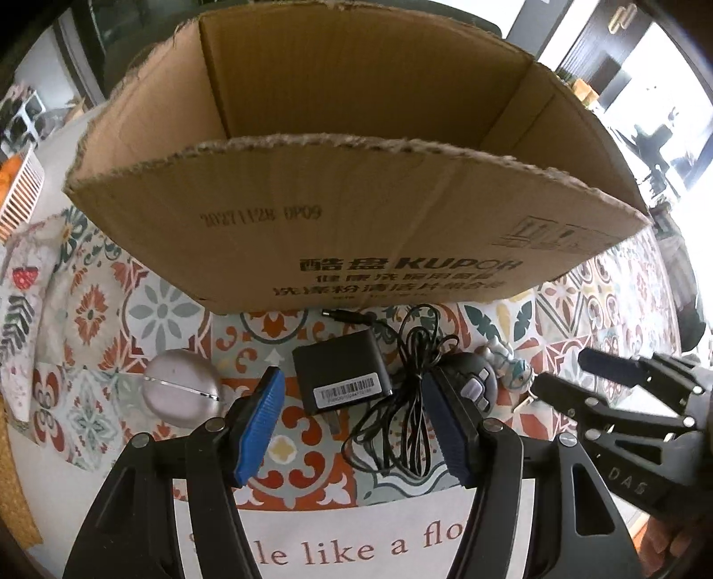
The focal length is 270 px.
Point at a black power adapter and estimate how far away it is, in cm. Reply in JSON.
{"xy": [342, 370], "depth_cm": 15.1}
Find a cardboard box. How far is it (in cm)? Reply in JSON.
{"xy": [285, 155], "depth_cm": 4.7}
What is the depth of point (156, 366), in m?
0.14
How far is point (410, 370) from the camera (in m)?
0.16
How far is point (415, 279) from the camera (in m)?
0.13
